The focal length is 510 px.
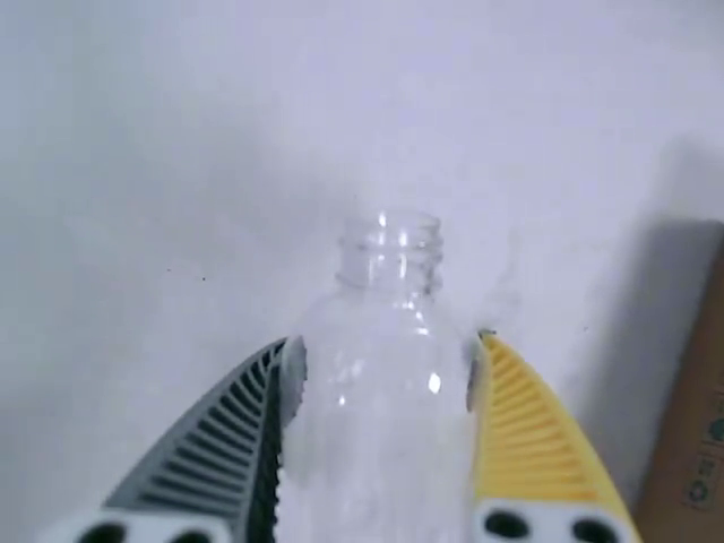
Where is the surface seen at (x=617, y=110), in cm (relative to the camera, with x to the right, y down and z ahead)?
(11.6, -7.5, 23.5)

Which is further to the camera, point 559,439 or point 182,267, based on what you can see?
point 182,267

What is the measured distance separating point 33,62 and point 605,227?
0.800 ft

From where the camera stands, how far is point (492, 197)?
217 millimetres

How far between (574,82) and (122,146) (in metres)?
0.20

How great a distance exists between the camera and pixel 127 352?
183mm

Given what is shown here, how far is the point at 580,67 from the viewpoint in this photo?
0.24m

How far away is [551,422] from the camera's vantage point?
0.324 ft

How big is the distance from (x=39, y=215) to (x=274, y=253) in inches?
3.40

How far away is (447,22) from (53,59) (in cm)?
16.6

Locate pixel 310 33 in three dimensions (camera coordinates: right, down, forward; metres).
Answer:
(-0.023, -0.104, 0.222)

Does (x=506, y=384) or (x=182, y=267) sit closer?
(x=506, y=384)

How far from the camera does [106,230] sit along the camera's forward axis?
0.19m

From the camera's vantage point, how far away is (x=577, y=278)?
0.21 metres

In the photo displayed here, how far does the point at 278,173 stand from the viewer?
0.676ft

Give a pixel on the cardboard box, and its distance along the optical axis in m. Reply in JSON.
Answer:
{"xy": [686, 454], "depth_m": 0.189}

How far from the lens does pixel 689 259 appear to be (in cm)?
22.3
